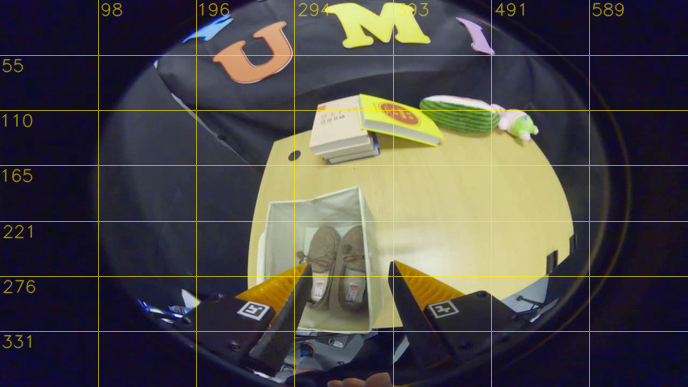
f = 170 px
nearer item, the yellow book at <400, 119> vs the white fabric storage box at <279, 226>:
the white fabric storage box
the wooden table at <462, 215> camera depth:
35.7cm
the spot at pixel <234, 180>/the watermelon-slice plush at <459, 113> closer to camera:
the watermelon-slice plush at <459, 113>
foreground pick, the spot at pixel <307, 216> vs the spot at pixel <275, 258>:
the spot at pixel <275, 258>
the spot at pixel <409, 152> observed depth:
51.5cm
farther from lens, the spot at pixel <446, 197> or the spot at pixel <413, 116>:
the spot at pixel <413, 116>
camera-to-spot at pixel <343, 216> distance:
38.1cm
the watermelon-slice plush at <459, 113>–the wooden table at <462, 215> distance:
36.2cm
